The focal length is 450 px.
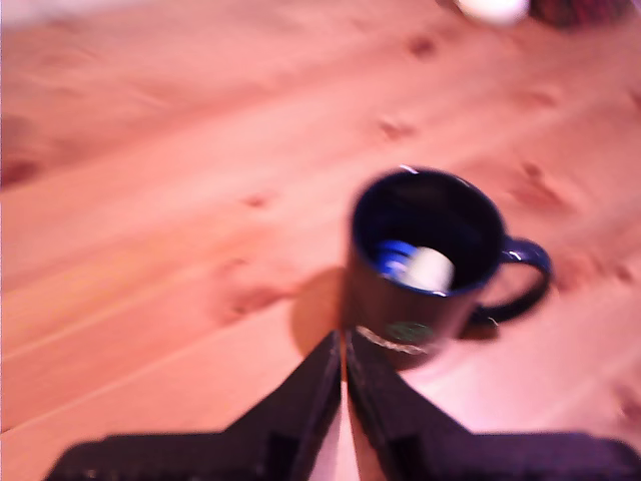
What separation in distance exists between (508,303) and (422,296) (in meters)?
0.107

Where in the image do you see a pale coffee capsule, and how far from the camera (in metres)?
(429,269), 0.259 metres

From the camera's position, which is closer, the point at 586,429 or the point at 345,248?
the point at 586,429

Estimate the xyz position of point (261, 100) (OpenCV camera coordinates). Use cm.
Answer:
(-5.4, -13.1, 42.7)

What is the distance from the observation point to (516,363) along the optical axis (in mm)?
291

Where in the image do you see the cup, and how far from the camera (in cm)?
(373, 301), 23.0 cm

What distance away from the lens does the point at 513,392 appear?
0.280m

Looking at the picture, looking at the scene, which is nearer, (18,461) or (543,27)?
(18,461)

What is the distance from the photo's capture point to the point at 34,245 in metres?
0.322

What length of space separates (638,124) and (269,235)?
0.373 meters

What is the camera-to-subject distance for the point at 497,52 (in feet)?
1.627

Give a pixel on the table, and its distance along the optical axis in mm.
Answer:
(150,200), 351 mm

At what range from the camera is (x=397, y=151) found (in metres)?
0.398

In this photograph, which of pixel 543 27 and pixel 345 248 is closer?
pixel 345 248

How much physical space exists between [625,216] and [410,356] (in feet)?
0.779

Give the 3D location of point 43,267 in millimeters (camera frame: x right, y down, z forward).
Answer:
(-188, 18, 312)

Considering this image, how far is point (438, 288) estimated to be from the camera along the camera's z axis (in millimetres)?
250

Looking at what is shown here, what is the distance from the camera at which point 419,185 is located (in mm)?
258

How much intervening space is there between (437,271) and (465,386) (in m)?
0.079

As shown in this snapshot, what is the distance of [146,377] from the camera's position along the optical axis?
27.3cm
